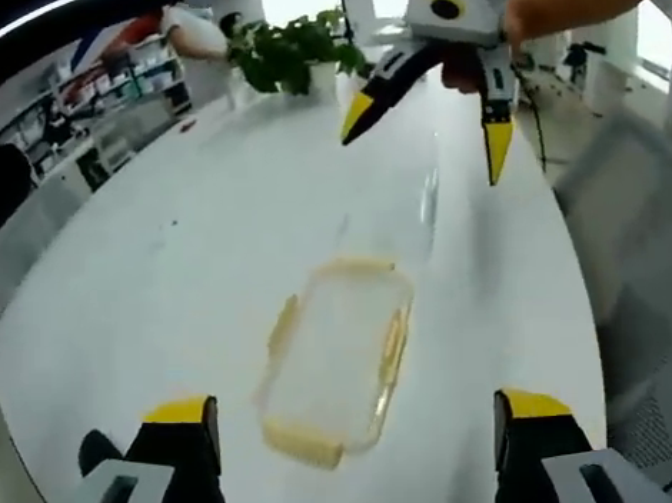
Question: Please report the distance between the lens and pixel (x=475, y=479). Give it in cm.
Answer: Approximately 15.5 centimetres.

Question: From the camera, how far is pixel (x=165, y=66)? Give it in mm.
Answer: I'd say 3777 millimetres.

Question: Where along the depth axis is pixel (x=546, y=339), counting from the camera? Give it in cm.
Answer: Estimated at 21.8 centimetres.

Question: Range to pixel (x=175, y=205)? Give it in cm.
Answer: About 51.7 centimetres from the camera.

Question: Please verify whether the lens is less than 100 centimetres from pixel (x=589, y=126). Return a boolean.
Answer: False

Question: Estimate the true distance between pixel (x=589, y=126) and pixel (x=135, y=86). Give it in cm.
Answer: roughly 551.2 centimetres

